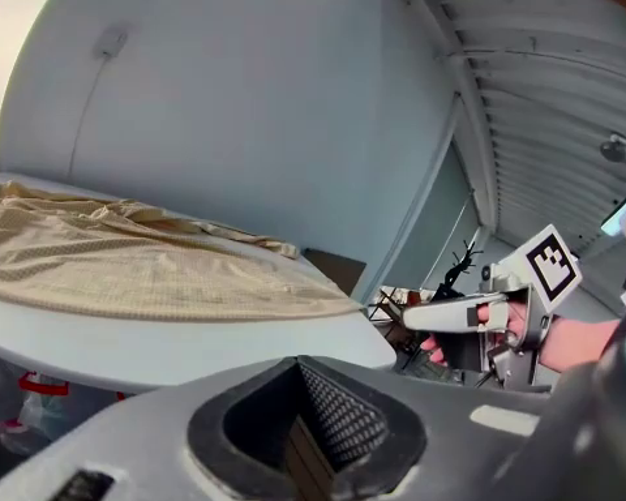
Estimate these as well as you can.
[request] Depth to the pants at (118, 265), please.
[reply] 205 mm
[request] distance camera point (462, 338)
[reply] 166 mm
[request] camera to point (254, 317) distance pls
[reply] 258 mm
